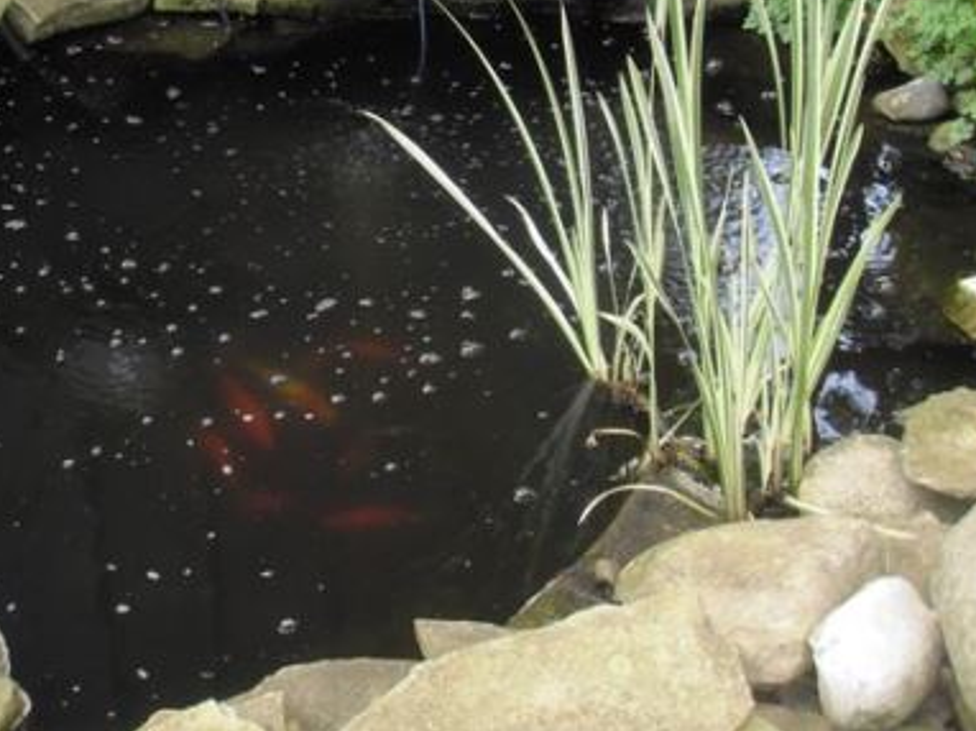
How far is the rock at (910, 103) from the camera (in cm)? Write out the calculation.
Edges: (876, 114), (945, 86)
True span ≈ 15.0 cm
Span in the image = sqrt((945 - 876)^2 + (114 - 86)^2) = 74 px
Focal length ≈ 1610 px
Distance = focal length * true span / span in the image = 1610 * 15.0 / 74 = 326.4 cm
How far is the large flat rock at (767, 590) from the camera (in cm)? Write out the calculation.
Edges: (618, 572), (881, 570)
True span ≈ 28.7 cm
Span in the image = sqrt((881 - 618)^2 + (572 - 570)^2) = 263 px
Distance = focal length * true span / span in the image = 1610 * 28.7 / 263 = 175.7 cm
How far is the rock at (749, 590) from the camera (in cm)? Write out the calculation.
Edges: (619, 571), (881, 571)
True span ≈ 28.5 cm
Span in the image = 881 - 619 = 262 px
Distance = focal length * true span / span in the image = 1610 * 28.5 / 262 = 175.1 cm
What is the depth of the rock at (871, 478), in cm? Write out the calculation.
Edges: (798, 487), (945, 509)
True span ≈ 18.9 cm
Span in the image = sqrt((945 - 798)^2 + (509 - 487)^2) = 149 px
Distance = focal length * true span / span in the image = 1610 * 18.9 / 149 = 204.2 cm
